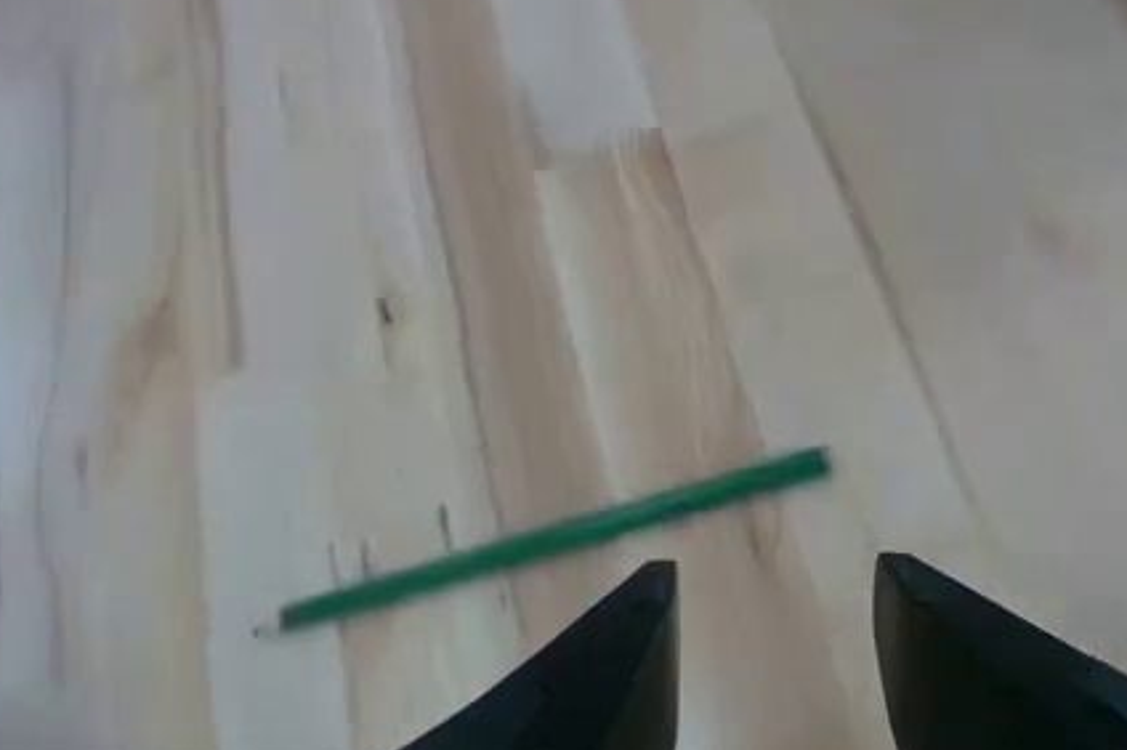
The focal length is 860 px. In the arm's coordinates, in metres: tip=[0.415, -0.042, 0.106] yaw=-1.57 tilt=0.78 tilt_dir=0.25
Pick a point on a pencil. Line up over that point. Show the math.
Pencil: at (551, 538)
Going straight down, the gripper lands at: (846, 696)
Offset right in the picture ≈ -0.078 m
Offset up in the picture ≈ 0.044 m
Picture right, in the arm's axes = (cos(yaw), sin(yaw)) = (cos(-1.57), sin(-1.57)) = (0.001, -1.000)
Picture up, in the arm's axes = (-sin(yaw), cos(yaw)) = (1.000, 0.001)
Move = offset right × picture right + offset up × picture up = -0.078 × (0.001, -1.000) + 0.044 × (1.000, 0.001) = (0.044, 0.078) m
Target = tip + move = (0.415, -0.042) + (0.044, 0.078) = (0.459, 0.036) m
Distance to move = √(0.044² + 0.078²) = 0.090 m
Already lined up (within 0.02 m)? 0.090 ≥ 0.02, so no
